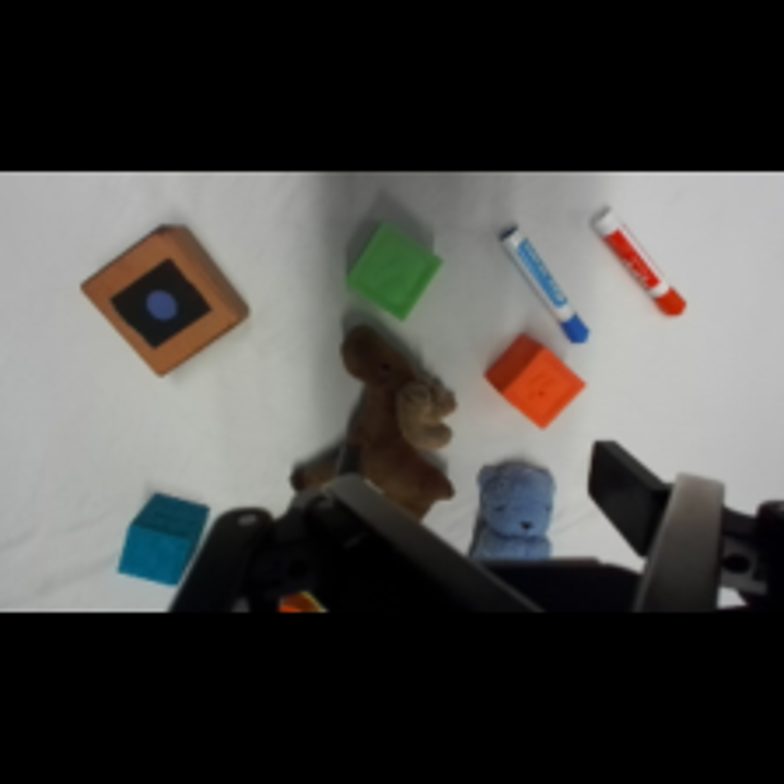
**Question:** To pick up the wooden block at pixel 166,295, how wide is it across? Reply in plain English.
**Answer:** Measured across, the wooden block at pixel 166,295 comes to 8.7cm.

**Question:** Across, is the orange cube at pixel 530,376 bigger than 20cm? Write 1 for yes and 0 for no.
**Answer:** 0

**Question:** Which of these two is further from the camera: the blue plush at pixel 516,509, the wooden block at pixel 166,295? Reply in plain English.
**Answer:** Between the blue plush at pixel 516,509 and the wooden block at pixel 166,295, the object deeper in the scene is the blue plush.

